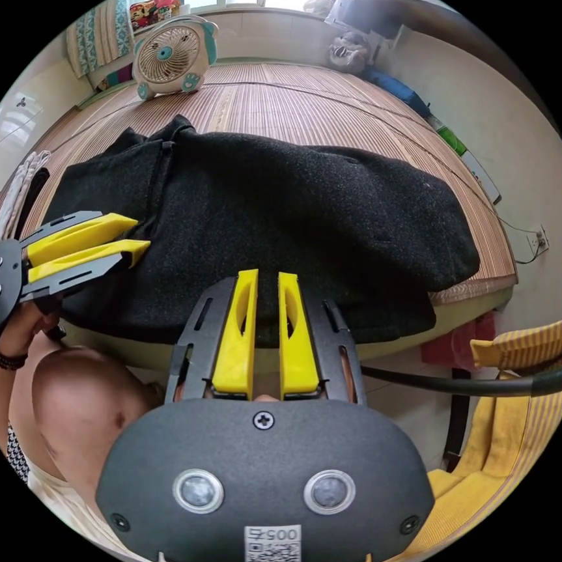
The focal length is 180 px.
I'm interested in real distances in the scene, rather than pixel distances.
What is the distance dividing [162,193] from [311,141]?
295mm

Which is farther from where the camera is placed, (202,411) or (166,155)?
(166,155)

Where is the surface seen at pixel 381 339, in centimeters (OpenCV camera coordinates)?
(12.5, 7.1, 20.1)

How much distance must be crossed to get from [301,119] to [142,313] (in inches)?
19.70

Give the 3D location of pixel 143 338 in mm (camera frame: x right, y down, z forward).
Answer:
(-163, 68, 174)

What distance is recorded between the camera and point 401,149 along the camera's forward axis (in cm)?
36.5

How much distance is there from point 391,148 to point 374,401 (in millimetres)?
1022

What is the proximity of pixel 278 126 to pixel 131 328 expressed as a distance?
456 millimetres

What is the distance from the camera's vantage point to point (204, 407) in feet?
0.15

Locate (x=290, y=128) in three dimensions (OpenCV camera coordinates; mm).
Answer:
(24, -328, 316)

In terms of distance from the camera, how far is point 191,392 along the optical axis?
0.182 ft

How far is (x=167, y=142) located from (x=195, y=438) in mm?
370

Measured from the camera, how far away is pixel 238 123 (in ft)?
1.03

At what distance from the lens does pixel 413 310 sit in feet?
0.68

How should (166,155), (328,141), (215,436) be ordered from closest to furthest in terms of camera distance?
(215,436), (166,155), (328,141)

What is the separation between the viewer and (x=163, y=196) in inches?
8.32

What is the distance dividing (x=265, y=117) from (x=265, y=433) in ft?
1.69

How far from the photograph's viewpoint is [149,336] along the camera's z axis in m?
0.17

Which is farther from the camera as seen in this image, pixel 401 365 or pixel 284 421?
pixel 401 365

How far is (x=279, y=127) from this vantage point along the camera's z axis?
0.31m

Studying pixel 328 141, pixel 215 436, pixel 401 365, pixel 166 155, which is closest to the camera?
pixel 215 436

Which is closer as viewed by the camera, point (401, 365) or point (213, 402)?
point (213, 402)

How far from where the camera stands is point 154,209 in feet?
0.67
